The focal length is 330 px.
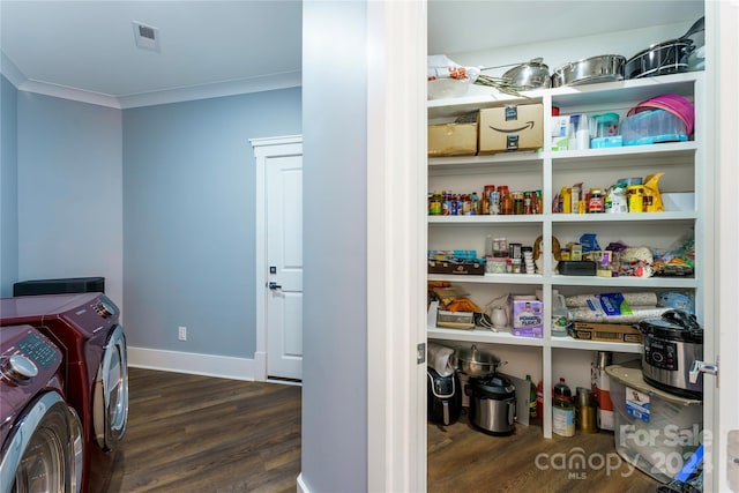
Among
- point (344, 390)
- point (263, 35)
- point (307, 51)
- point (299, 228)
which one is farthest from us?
point (299, 228)

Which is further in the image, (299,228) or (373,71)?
(299,228)

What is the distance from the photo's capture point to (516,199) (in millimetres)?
2160

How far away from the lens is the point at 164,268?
308 cm

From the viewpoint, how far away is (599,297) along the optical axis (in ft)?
6.77

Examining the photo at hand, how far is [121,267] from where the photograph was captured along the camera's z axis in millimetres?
3170

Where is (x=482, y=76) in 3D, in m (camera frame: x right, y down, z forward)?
(0.73, -1.10, 2.11)

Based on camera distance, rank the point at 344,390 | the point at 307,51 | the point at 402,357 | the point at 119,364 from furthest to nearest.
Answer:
the point at 119,364
the point at 307,51
the point at 344,390
the point at 402,357

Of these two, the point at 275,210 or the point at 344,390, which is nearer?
the point at 344,390

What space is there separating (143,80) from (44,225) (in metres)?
1.54

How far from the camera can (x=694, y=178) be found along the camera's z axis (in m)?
1.94

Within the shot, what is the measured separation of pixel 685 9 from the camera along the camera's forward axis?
1.89 meters

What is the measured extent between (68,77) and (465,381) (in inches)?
158

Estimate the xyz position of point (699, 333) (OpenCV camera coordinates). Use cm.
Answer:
(156, 41, 154)

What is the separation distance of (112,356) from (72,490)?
0.59 m

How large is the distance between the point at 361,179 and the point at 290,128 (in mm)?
2054

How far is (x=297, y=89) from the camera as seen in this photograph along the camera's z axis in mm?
2750

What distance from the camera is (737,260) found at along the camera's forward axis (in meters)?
0.73

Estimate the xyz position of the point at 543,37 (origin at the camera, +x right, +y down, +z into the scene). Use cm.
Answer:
(117, -141, 219)

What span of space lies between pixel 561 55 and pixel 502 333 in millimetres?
1913

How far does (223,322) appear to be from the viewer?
2.95 meters

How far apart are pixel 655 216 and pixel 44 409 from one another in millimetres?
2869

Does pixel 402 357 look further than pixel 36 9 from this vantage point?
No
